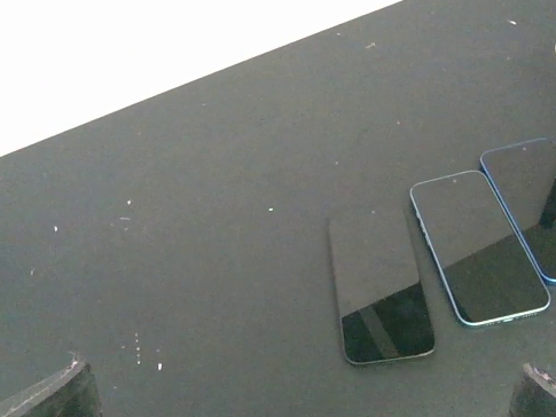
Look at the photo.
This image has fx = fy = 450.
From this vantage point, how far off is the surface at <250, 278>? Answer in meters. 0.40
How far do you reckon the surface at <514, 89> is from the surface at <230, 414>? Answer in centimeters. 43
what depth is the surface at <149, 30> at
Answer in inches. 22
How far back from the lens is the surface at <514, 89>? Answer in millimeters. 481
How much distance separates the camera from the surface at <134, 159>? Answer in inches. 22
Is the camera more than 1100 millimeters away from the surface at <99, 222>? No.
